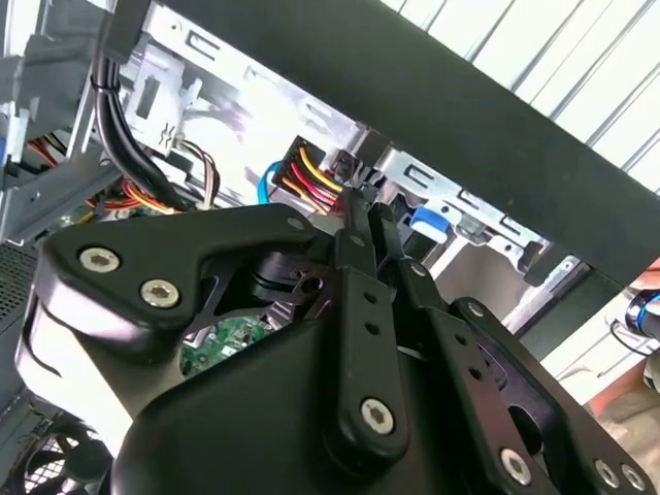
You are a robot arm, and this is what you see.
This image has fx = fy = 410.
Looking through the camera, the surface at x=86, y=59 is about 27 cm away.
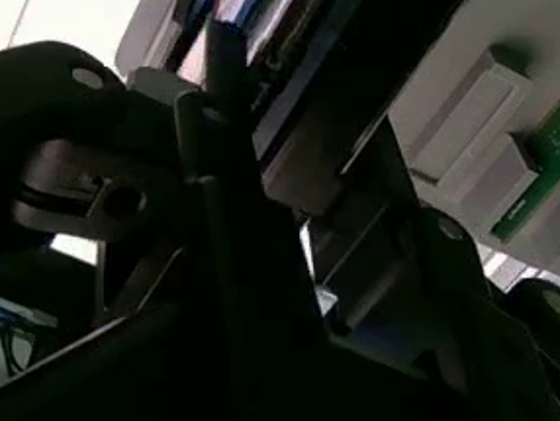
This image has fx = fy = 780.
Looking through the camera, the surface at x=10, y=408 is about 7 cm away.
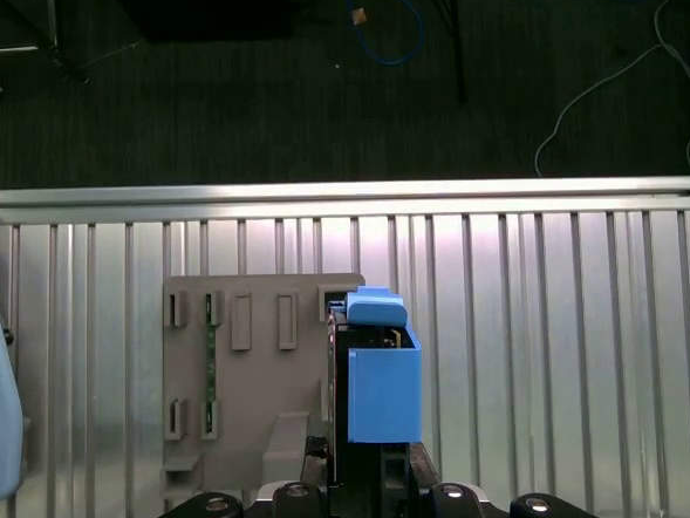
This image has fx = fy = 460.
Looking through the camera, the surface at x=492, y=219 is about 50 cm away.
